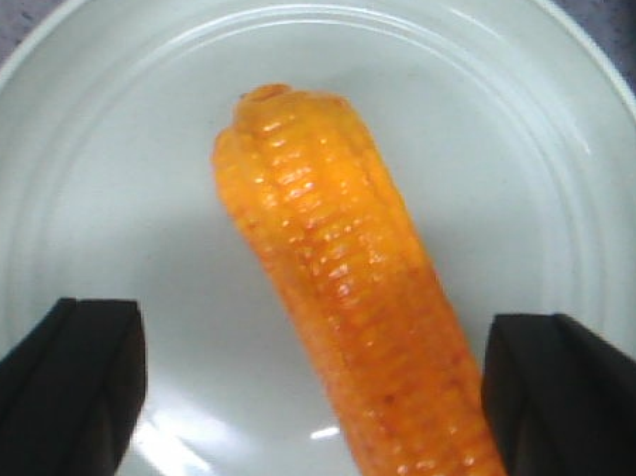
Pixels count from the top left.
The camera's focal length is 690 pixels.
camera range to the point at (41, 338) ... 9.9 cm.
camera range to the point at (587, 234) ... 21.3 cm.
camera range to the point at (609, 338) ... 20.6 cm.
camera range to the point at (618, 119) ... 20.2 cm.
